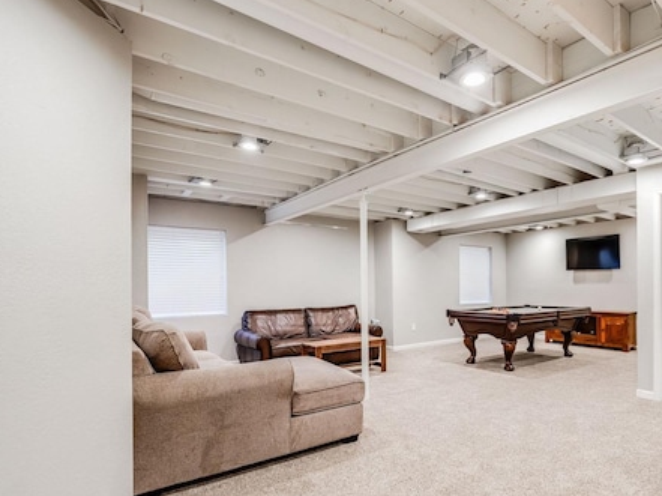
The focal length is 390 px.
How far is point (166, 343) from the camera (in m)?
2.334
